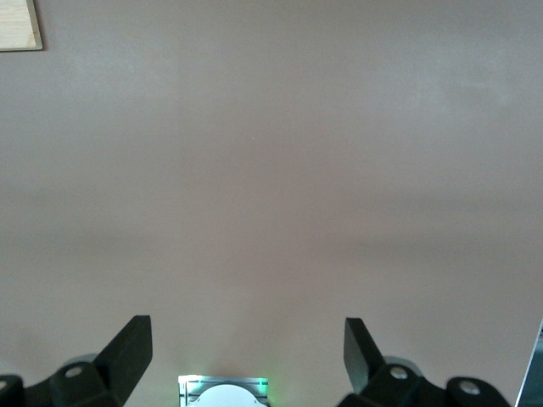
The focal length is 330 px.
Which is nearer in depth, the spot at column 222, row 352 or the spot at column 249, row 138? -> spot at column 249, row 138
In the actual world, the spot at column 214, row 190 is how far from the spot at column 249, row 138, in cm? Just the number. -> 11.6
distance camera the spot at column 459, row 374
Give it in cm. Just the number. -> 72.9
